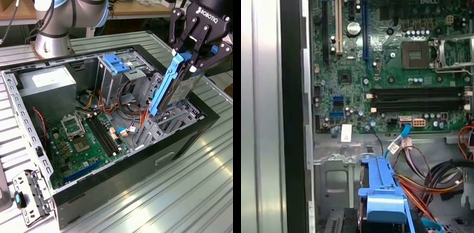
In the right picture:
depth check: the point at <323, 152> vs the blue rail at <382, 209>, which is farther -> point at <323, 152>
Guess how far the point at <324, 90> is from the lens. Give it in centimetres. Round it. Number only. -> 42
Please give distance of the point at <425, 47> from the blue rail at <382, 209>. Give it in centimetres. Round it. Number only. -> 35
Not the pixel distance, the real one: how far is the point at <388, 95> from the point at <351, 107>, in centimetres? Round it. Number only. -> 6
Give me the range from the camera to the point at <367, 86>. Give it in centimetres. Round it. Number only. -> 42
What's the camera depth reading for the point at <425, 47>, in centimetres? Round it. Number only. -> 42
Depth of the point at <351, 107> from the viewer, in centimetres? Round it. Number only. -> 42
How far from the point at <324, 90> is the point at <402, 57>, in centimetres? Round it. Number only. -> 13
